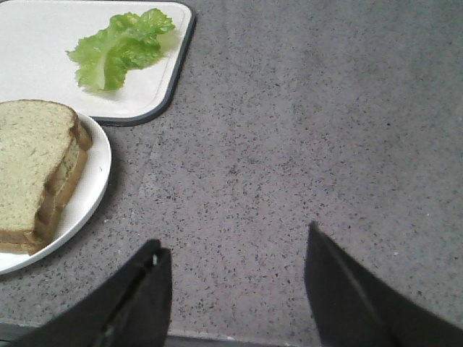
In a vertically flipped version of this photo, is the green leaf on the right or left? left
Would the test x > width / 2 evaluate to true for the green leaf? no
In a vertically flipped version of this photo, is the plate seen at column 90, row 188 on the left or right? left
